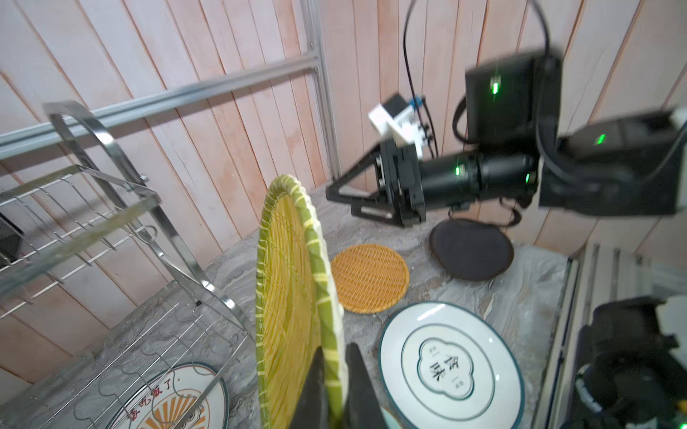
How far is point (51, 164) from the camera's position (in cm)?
42.9

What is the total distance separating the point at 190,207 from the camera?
2.017 ft

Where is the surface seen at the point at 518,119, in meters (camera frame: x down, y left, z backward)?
(-0.079, -0.154, -0.205)

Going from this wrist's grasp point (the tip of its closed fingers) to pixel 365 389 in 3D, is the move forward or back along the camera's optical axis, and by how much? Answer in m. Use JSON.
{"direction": "back", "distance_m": 0.025}

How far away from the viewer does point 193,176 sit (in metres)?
0.600

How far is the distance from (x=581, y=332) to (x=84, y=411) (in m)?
0.840

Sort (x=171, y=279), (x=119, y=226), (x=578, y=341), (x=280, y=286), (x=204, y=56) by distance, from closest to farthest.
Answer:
(x=280, y=286) < (x=119, y=226) < (x=578, y=341) < (x=204, y=56) < (x=171, y=279)

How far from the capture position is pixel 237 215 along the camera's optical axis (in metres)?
0.708

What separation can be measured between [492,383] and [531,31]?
55.8 cm

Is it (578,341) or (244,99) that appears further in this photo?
(244,99)

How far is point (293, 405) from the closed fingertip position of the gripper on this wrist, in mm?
61

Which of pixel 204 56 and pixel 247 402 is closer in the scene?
pixel 247 402

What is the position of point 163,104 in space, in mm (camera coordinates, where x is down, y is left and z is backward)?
(-224, 361, -500)

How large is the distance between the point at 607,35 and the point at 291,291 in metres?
0.598

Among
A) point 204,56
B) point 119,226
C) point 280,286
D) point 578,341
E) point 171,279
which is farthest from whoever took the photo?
point 171,279

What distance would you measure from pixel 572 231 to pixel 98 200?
0.996 m

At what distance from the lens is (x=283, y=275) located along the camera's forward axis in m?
0.166

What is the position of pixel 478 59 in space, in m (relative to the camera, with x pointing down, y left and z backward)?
(-0.311, -0.292, -0.499)

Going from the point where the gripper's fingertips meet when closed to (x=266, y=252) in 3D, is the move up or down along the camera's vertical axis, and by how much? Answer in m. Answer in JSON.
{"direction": "up", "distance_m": 0.025}

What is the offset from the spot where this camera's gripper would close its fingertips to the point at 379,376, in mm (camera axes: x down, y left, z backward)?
(184, -67, -288)

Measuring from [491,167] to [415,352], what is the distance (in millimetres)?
305

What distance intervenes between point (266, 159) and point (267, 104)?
143mm

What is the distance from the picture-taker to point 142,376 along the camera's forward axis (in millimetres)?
446

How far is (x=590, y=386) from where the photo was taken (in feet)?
1.005

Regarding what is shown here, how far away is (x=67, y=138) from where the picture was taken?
32.8 cm

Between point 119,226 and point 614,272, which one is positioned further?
point 614,272

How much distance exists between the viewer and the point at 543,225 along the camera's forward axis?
552 mm
